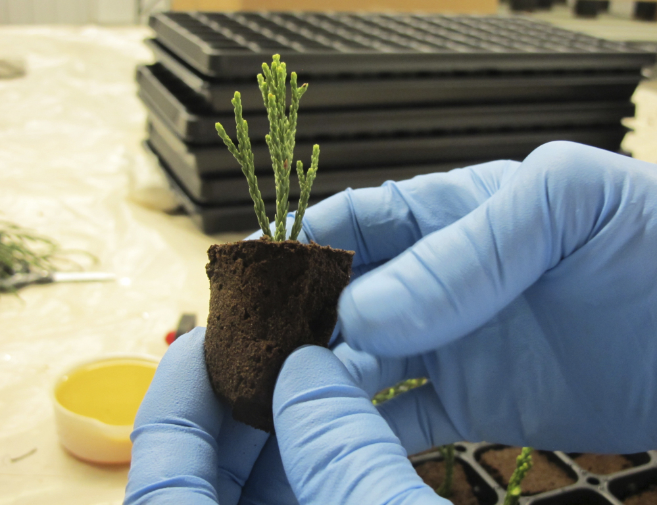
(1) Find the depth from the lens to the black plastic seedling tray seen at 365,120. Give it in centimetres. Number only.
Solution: 83.3
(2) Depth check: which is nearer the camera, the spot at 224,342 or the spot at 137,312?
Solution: spot at 224,342
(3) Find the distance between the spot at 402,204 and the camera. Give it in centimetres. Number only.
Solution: 58.1
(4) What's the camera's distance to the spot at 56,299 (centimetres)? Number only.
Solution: 77.0
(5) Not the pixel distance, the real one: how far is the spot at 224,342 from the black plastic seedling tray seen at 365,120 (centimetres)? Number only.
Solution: 38.8
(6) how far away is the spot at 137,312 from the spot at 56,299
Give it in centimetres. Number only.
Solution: 7.7
